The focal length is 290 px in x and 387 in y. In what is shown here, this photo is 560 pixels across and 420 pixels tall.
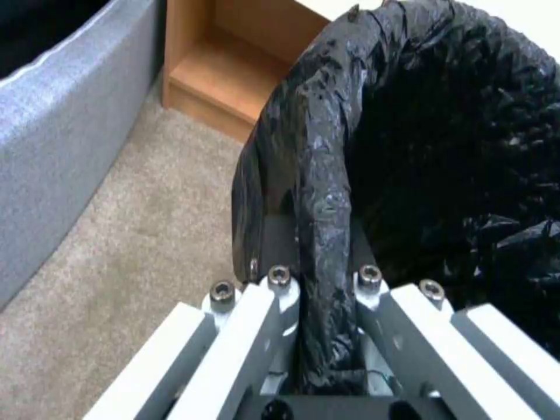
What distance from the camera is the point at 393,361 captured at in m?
0.08

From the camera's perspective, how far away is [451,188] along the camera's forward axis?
0.23 metres

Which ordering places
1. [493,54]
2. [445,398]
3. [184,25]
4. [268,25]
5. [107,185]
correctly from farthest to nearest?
1. [268,25]
2. [184,25]
3. [107,185]
4. [493,54]
5. [445,398]

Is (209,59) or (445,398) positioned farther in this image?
(209,59)

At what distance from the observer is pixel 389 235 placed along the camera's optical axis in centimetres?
25.3

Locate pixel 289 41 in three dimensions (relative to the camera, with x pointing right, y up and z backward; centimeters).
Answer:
(2.7, 37.3, -83.7)

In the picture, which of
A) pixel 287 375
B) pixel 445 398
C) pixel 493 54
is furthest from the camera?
pixel 493 54

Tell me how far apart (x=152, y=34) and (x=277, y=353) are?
629 mm

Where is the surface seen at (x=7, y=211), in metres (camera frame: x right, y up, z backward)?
(-0.301, -0.001, -0.310)

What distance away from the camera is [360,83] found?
0.13m

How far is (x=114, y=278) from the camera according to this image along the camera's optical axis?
0.42 m

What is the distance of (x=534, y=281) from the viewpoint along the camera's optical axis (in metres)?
0.21

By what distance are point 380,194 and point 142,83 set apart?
1.748 feet

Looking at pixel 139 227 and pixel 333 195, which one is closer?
pixel 333 195

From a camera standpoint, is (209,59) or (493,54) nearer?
(493,54)

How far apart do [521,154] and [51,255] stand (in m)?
0.55

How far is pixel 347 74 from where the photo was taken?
0.408 feet

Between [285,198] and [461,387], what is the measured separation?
8.0 centimetres

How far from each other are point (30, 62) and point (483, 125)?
0.46 meters

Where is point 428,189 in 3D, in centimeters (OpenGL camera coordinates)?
(12.0, 1.2, -23.0)

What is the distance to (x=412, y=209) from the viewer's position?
0.24 m

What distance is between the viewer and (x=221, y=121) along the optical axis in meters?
0.67

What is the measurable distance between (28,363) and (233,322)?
0.40 meters
